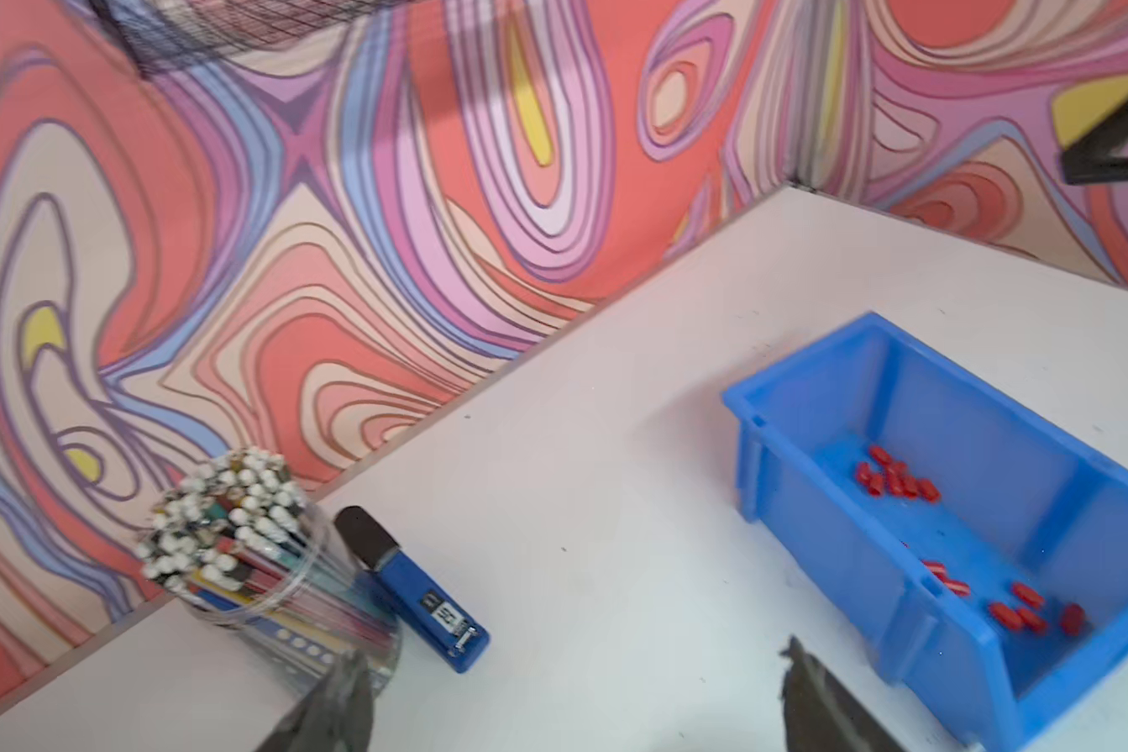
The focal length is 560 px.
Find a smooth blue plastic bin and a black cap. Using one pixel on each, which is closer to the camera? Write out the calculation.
Smooth blue plastic bin: pixel (1046, 518), depth ≈ 38.4 cm
Black cap: pixel (369, 539), depth ≈ 44.3 cm
Compare the depths: 38.4 < 44.3
Closer: smooth blue plastic bin
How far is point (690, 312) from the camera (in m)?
0.68
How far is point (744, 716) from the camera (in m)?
0.37
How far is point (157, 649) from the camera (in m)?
0.47
